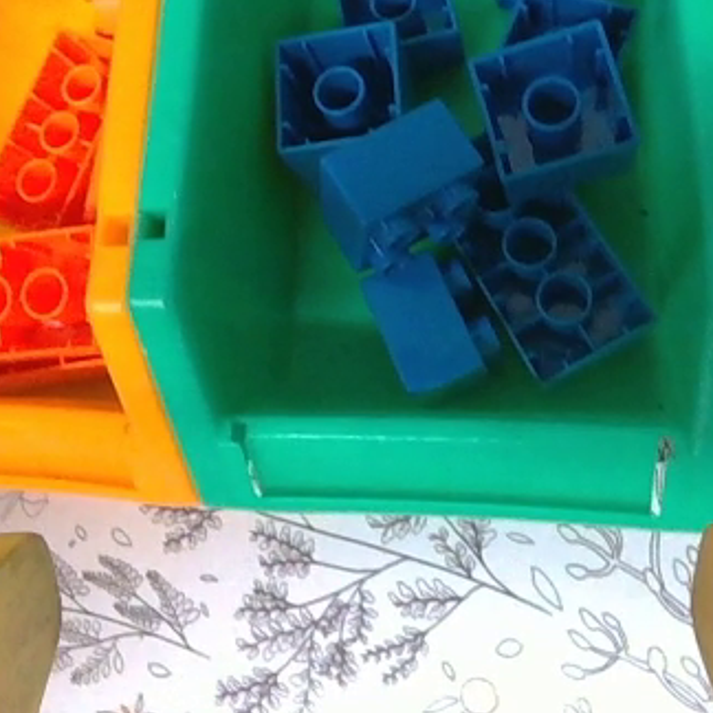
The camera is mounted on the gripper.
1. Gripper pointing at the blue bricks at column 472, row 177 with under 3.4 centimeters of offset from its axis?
Yes
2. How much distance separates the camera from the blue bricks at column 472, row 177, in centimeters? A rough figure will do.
19 centimeters
